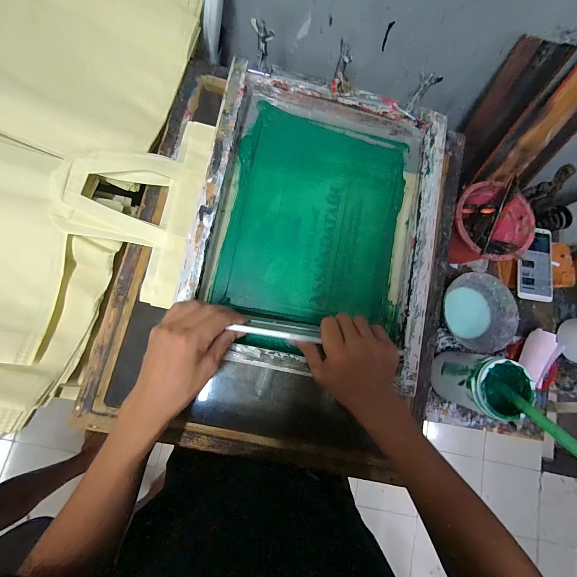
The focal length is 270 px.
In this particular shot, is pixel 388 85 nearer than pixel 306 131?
No

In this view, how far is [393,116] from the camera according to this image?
0.44 m

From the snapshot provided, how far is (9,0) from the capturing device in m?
0.40

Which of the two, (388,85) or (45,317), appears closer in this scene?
(45,317)

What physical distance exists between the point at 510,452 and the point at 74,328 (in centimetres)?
181.5

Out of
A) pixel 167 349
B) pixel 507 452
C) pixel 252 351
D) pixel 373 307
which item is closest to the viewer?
pixel 167 349

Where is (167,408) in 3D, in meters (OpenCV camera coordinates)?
(-0.118, 0.117, 0.266)

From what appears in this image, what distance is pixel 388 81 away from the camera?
52.5cm

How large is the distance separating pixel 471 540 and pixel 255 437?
26.4 centimetres

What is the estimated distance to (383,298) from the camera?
43.6cm

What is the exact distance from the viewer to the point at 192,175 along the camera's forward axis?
1.372ft

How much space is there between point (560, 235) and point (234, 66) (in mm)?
798

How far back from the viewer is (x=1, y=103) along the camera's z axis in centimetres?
39.3

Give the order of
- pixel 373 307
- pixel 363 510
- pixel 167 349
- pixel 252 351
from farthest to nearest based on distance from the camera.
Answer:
pixel 363 510 > pixel 373 307 > pixel 252 351 > pixel 167 349

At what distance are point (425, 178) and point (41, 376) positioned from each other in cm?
62.2

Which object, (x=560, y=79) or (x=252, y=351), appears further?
(x=560, y=79)

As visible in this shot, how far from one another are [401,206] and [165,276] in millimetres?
394

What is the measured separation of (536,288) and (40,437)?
1970 millimetres

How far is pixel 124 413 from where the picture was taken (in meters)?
0.27

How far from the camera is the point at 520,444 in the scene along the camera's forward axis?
1.32 m

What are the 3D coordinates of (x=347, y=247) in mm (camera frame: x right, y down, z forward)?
(95, -66, 438)

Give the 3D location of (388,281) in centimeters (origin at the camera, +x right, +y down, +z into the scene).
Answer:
(16.2, -1.1, 44.1)

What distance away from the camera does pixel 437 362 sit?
55.2 centimetres
